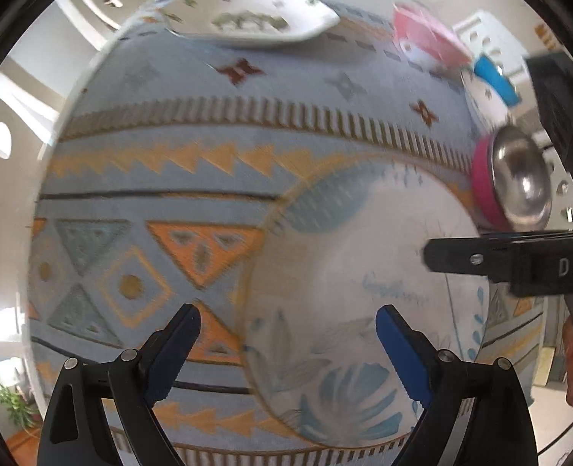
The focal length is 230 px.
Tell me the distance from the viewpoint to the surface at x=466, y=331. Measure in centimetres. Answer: 15.8cm.
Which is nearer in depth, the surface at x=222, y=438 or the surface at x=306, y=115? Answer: The surface at x=222, y=438.
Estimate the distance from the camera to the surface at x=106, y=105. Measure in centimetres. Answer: 14.5cm.
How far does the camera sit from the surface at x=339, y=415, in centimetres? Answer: 13.0cm.
